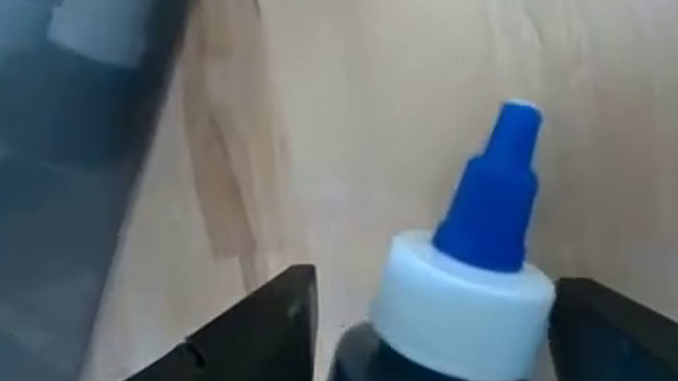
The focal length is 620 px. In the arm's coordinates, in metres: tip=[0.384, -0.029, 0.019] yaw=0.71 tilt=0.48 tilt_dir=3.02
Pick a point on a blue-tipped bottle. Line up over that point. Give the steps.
Blue-tipped bottle: at (437, 324)
Where the gripper would land: (438, 296)
Error right in the picture ≈ 0.004 m
Error up in the picture ≈ -0.001 m
Picture right, in the arm's axes = (cos(yaw), sin(yaw)) = (cos(0.71), sin(0.71)) = (0.758, 0.652)
Picture up, in the arm's axes = (-sin(yaw), cos(yaw)) = (-0.652, 0.758)
Move = error right × picture right + error up × picture up = 0.004 × (0.758, 0.652) + (-0.001) × (-0.652, 0.758) = (0.004, 0.002) m
Goal = tip + move = (0.384, -0.029) + (0.004, 0.002) = (0.388, -0.027) m
Length of the move = √(0.004² + 0.002²) = 0.004 m
Lined up before moving (within 0.02 m)? 0.004 < 0.02, so yes
